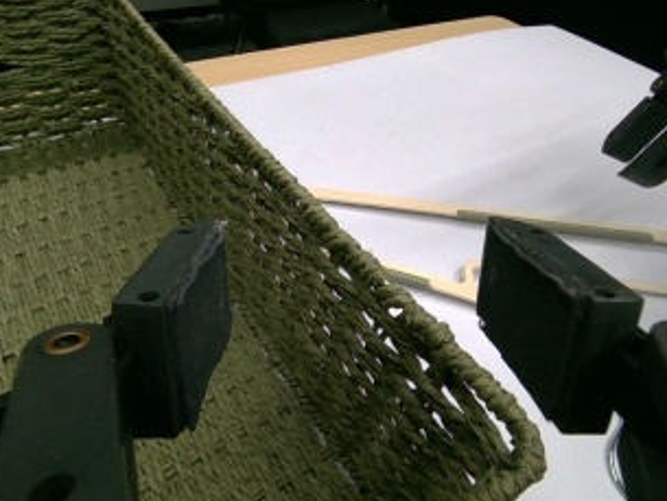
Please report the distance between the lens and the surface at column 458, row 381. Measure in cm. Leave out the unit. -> 13.1
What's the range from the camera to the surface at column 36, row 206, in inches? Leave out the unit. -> 12.4
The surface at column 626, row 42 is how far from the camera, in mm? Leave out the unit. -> 960
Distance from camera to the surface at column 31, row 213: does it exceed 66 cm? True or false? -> false
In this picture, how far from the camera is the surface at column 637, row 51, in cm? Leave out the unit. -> 95.0
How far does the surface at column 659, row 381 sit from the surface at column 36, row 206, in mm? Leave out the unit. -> 354
